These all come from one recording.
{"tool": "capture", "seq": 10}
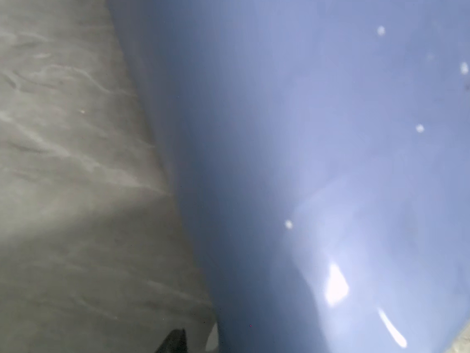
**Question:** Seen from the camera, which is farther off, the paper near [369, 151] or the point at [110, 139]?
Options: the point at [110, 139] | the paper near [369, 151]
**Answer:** the point at [110, 139]

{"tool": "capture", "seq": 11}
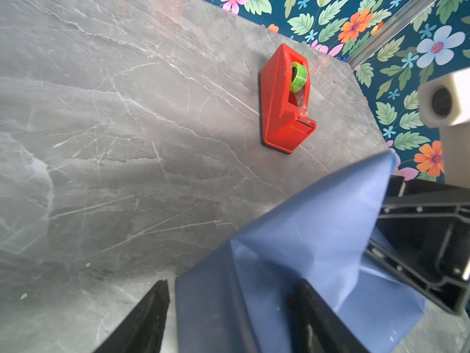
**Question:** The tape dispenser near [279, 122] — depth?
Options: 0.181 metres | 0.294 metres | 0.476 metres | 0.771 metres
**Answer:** 0.294 metres

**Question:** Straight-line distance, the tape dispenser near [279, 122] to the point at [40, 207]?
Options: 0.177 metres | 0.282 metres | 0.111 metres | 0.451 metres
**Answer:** 0.282 metres

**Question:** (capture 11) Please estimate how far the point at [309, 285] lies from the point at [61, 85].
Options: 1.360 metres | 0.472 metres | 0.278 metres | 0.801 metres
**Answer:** 0.278 metres

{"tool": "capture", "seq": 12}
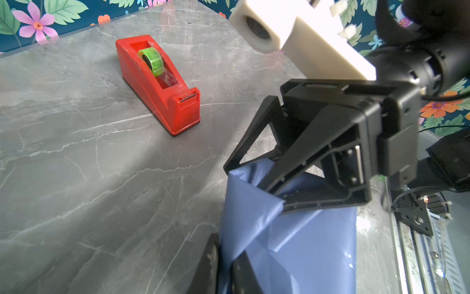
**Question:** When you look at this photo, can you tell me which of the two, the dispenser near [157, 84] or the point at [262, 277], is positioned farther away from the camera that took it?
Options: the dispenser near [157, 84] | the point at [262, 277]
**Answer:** the dispenser near [157, 84]

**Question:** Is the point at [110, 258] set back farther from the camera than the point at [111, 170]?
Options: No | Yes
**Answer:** No

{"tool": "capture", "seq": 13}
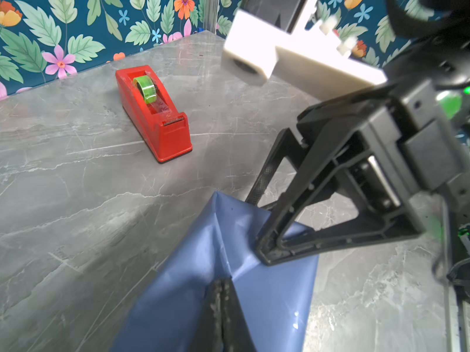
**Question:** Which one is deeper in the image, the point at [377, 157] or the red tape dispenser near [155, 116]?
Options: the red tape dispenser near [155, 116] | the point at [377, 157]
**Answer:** the red tape dispenser near [155, 116]

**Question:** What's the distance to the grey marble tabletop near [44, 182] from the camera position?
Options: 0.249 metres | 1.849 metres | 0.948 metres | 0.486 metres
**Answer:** 0.249 metres

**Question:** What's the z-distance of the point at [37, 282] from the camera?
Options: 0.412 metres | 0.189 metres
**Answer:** 0.189 metres

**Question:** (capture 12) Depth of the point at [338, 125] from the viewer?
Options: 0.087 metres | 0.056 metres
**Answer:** 0.087 metres

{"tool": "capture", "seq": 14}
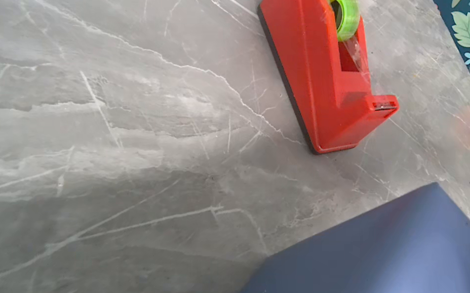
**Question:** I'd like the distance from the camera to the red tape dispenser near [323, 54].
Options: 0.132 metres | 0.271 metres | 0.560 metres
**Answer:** 0.271 metres

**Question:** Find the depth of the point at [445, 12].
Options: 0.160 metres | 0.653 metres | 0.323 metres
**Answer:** 0.653 metres

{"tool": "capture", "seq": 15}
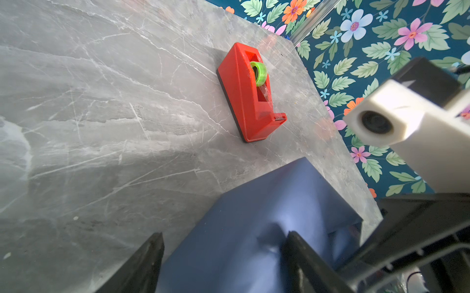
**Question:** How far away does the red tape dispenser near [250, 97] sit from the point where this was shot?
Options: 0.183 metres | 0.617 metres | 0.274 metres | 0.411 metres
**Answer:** 0.274 metres

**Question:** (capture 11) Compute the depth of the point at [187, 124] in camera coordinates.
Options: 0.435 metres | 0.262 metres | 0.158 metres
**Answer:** 0.262 metres

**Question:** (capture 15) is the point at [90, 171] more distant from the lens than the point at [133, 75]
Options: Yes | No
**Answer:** No

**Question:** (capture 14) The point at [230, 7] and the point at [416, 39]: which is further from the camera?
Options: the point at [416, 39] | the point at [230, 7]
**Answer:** the point at [416, 39]

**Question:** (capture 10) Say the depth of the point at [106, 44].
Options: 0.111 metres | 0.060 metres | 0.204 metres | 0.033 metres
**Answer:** 0.111 metres

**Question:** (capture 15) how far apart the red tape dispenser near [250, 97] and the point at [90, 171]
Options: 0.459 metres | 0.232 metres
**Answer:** 0.232 metres

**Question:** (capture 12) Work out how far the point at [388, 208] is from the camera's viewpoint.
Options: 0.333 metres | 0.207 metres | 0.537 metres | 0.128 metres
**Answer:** 0.333 metres

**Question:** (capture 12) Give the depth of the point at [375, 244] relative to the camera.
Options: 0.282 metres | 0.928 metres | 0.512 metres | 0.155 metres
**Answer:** 0.282 metres

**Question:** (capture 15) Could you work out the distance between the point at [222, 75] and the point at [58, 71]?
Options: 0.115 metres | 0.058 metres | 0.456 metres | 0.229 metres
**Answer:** 0.229 metres

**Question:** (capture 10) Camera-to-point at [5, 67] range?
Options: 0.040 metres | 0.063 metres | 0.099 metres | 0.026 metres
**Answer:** 0.099 metres

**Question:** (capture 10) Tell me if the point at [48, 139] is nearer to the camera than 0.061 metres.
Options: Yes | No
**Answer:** No

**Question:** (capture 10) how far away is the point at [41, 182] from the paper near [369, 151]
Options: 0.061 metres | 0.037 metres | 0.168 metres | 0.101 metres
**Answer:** 0.101 metres

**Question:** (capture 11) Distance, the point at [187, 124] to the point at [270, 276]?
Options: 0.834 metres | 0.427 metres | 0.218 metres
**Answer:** 0.218 metres

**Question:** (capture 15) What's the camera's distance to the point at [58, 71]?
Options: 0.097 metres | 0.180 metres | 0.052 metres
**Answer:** 0.180 metres

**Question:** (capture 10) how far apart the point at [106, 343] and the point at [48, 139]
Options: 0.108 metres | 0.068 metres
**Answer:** 0.068 metres

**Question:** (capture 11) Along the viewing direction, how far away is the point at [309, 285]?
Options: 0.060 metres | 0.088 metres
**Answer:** 0.088 metres

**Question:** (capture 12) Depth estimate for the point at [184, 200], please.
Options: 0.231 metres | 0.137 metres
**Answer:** 0.231 metres

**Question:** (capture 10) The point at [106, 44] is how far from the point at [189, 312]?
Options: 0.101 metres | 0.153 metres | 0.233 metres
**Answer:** 0.101 metres

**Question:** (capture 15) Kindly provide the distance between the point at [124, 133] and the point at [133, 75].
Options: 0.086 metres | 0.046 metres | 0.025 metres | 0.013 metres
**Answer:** 0.086 metres

